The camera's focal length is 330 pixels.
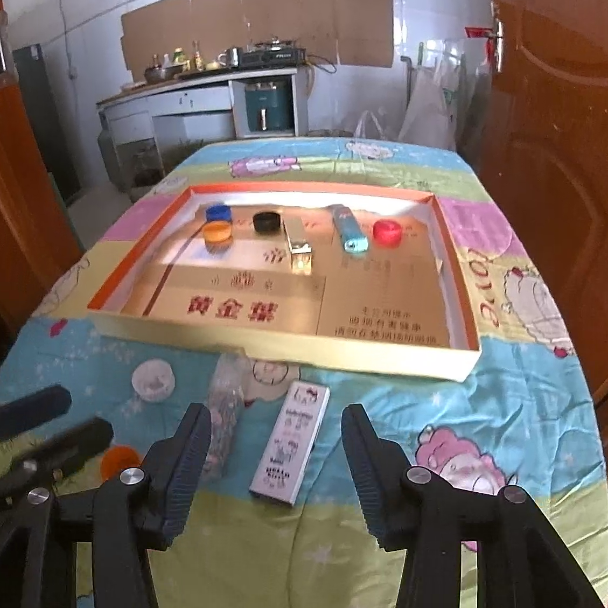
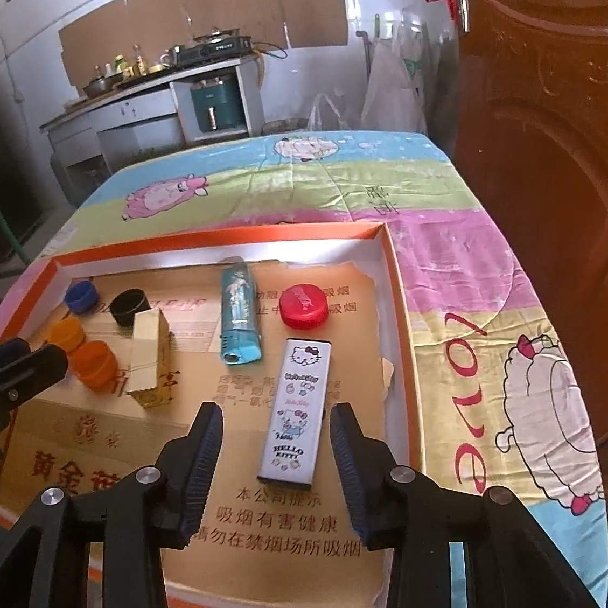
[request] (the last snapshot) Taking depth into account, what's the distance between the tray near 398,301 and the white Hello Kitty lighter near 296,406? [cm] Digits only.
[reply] 8
